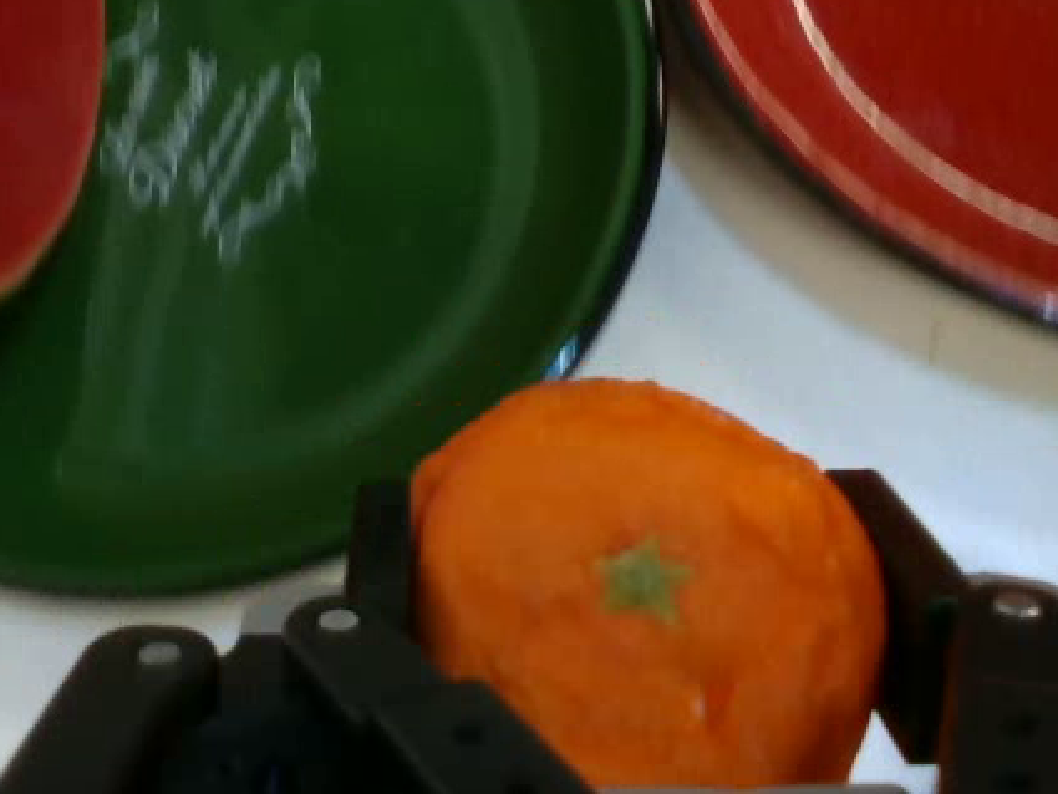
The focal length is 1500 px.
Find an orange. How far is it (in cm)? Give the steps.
Position in the image: (658, 583)
Edges: (419, 583), (880, 583)
Size in the image = 880 − 419 = 461 px
Actual size ≈ 4.6 cm
Depth = focal length × actual size ÷ size in the image = 1500 × 4.6 ÷ 461 = 15.0 cm
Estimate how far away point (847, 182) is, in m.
0.302
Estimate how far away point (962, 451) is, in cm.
31.1
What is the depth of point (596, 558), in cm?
15.0
